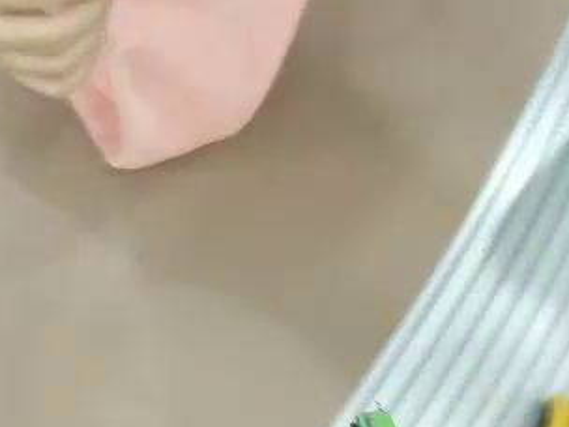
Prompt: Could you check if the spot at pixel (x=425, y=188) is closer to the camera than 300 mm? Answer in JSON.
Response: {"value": false}

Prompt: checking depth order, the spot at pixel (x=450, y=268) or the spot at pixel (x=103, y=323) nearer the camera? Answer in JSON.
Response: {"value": "spot at pixel (x=103, y=323)"}

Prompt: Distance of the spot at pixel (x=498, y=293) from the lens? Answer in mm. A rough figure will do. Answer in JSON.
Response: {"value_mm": 831}

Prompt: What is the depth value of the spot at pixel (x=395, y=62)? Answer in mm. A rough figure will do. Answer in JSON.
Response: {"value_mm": 770}

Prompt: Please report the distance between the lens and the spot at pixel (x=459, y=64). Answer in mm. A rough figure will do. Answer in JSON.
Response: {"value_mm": 775}

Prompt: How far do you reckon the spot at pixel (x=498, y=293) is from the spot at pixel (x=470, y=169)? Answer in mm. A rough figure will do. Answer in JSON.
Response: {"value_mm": 190}

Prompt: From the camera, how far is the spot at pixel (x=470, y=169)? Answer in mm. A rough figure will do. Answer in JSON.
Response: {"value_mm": 728}

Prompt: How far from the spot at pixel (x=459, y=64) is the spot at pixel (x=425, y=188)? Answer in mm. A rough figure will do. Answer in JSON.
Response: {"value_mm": 168}

